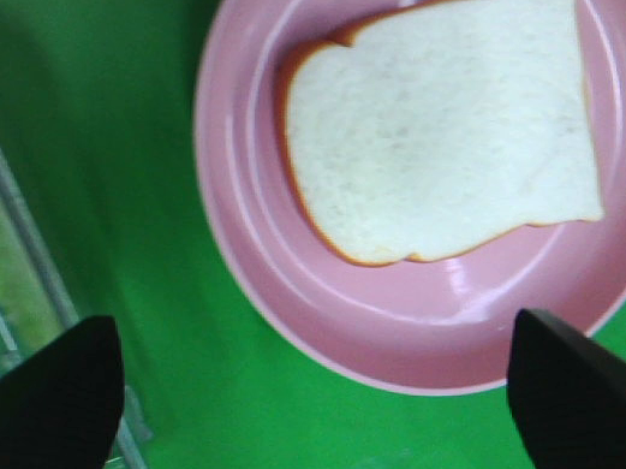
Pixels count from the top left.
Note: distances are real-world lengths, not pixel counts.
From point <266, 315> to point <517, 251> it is 124 mm.
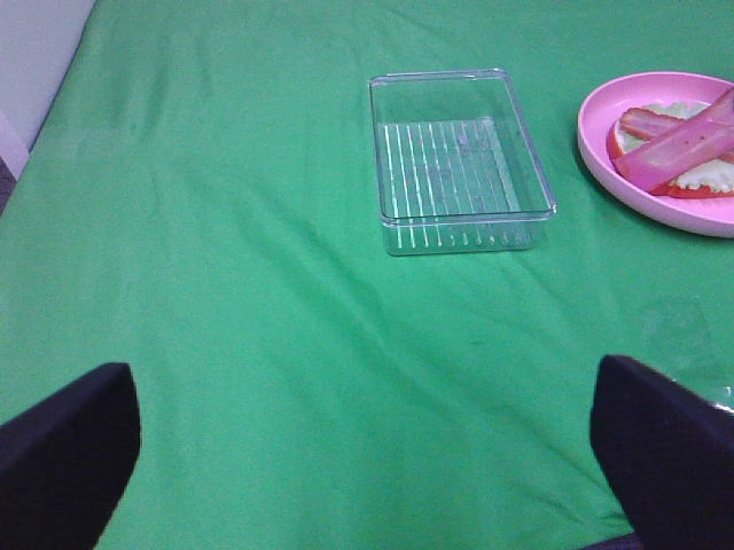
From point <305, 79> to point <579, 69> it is 302 mm.
